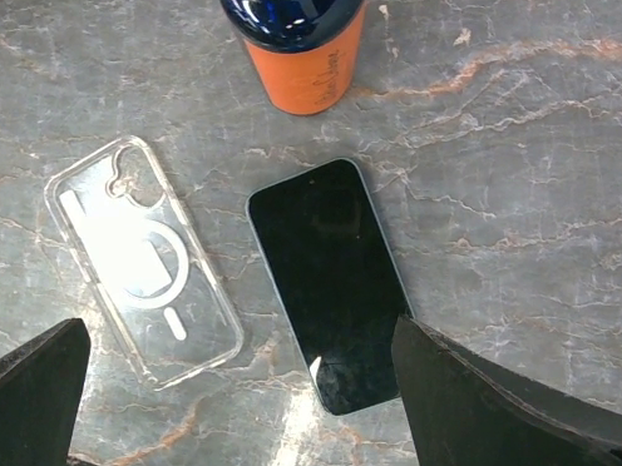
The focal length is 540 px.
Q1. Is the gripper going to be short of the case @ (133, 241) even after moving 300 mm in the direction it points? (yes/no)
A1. No.

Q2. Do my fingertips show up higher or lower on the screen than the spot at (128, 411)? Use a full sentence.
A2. In the picture, the fingertips appear higher than the spot at (128, 411).

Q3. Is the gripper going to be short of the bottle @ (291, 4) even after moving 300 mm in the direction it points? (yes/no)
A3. No.

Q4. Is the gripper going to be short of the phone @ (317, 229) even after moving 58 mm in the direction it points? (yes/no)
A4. Yes.

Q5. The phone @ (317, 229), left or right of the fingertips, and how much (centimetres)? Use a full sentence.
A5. To be in line with the phone @ (317, 229), the fingertips should slide 4.5 cm right.

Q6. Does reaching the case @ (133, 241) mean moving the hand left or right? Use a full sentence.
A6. Aligning the TCP with the case @ (133, 241) requires a shift to the left.

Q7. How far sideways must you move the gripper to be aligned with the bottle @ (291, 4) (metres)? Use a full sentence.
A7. The horizontal offset in the image from the tool tip to the bottle @ (291, 4) is 0.018 m right.

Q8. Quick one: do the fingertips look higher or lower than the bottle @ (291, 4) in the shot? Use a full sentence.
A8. The fingertips are lower in the shot.

